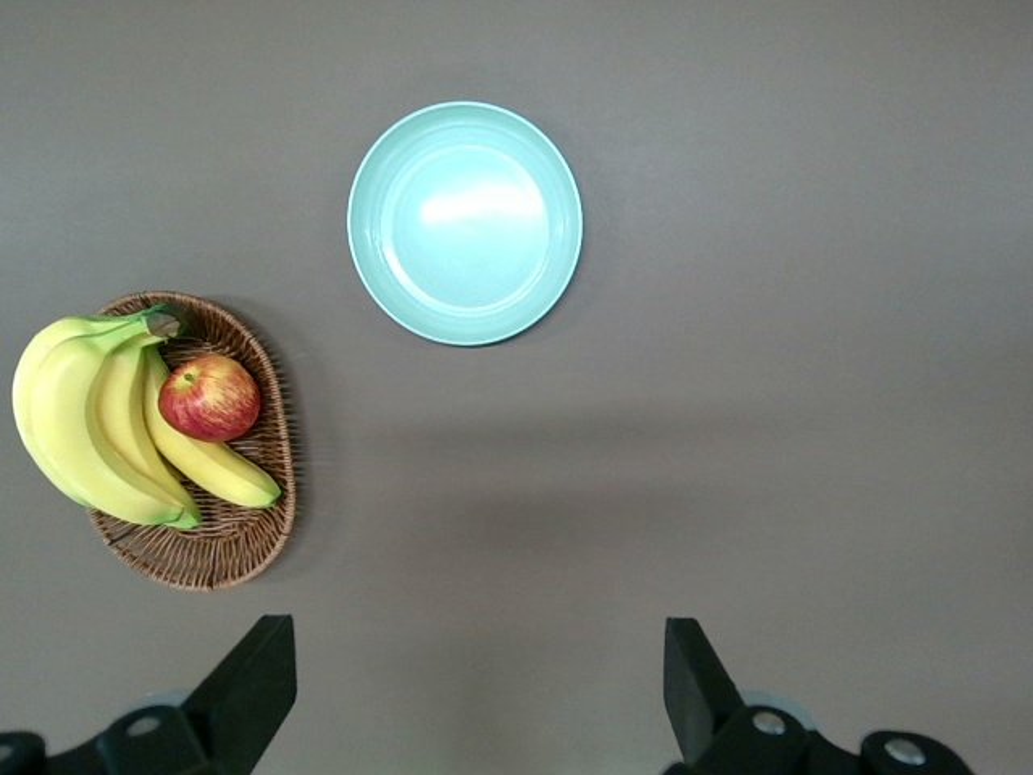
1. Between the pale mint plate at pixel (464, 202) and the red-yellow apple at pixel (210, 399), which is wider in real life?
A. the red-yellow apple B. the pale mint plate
B
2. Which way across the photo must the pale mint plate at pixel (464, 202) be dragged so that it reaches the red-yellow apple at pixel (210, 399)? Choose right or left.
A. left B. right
A
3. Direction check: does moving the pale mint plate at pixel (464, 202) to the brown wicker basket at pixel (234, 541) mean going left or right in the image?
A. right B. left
B
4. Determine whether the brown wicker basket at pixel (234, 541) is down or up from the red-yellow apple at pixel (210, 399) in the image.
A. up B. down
B
